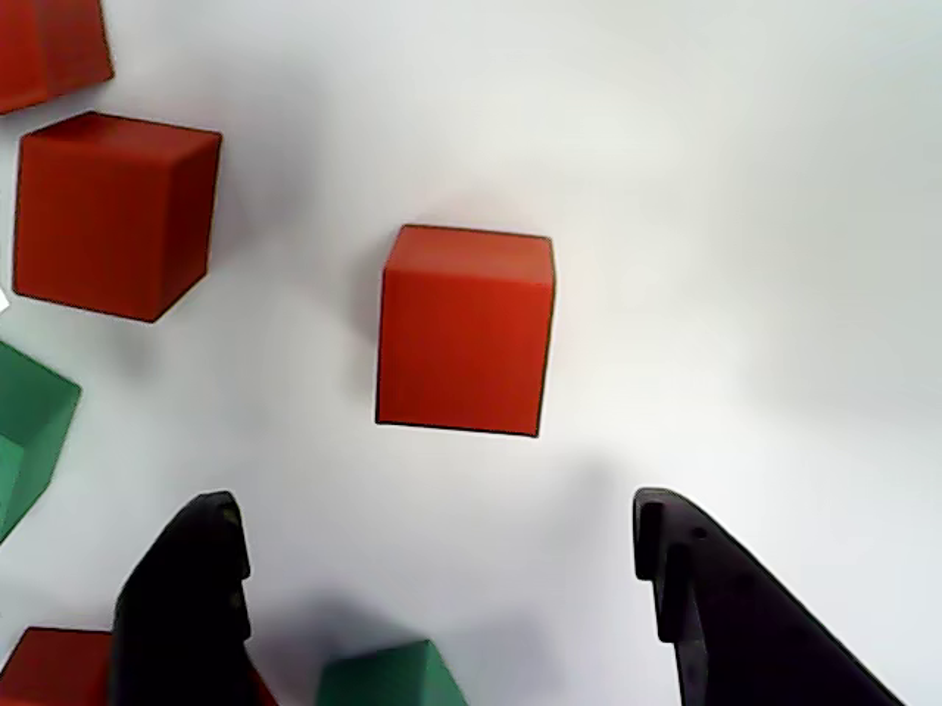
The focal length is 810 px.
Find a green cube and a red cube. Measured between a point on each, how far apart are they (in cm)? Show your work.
Green cube: pixel (406, 675), depth ≈ 12.5 cm
Red cube: pixel (468, 294), depth ≈ 8.9 cm
Gap in the image plane ≈ 6.3 cm
Depth gap = 12.5 - 8.9 = 3.6 cm
Distance = √(gap in the image plane² + depth gap²) = √(6.3² + 3.6²) = 7.3 cm
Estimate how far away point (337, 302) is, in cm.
10.9
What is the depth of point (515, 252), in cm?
9.9
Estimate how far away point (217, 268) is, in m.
0.11
